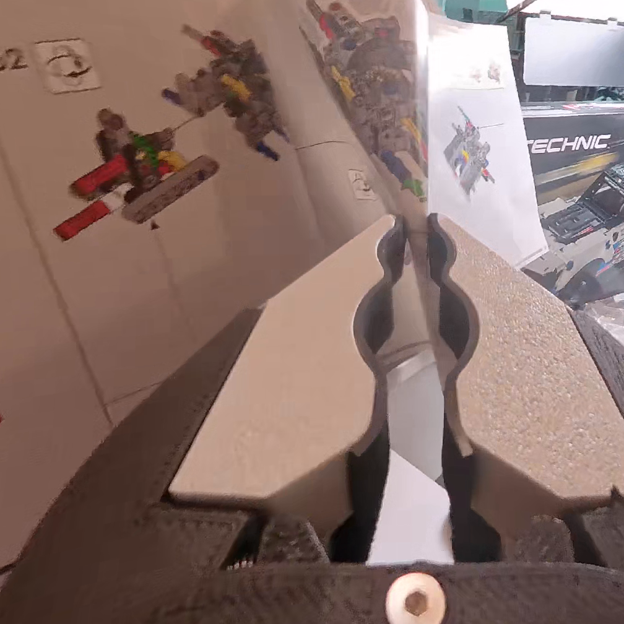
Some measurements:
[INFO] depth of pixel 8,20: 18 centimeters
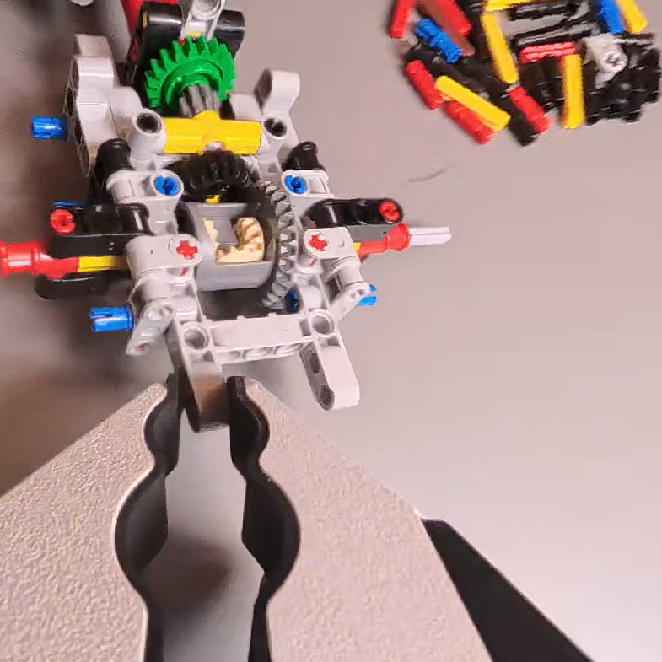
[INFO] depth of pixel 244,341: 15 centimeters
